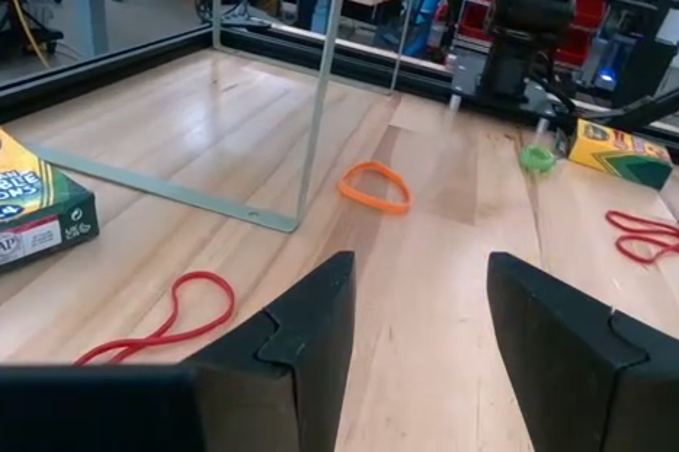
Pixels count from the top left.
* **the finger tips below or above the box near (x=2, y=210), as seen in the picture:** below
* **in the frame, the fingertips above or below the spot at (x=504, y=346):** above
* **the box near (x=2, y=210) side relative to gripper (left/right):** left
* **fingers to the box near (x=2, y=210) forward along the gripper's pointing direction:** 4.1 inches
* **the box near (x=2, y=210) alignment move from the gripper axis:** left 7.3 inches; down 1.0 inches
